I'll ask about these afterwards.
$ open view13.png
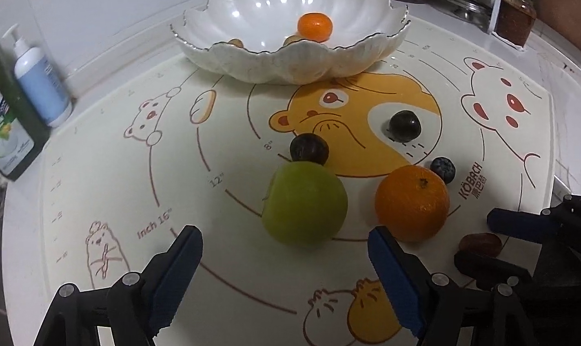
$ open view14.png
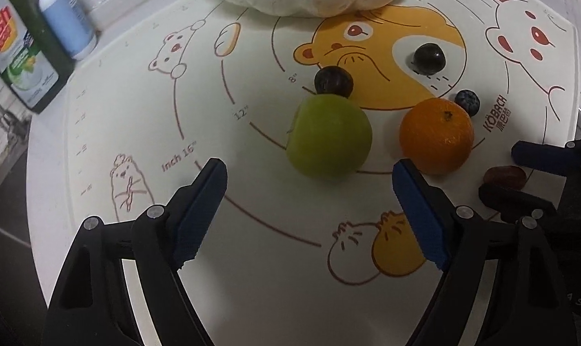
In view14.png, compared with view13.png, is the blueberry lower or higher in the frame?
higher

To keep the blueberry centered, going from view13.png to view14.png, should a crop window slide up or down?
up

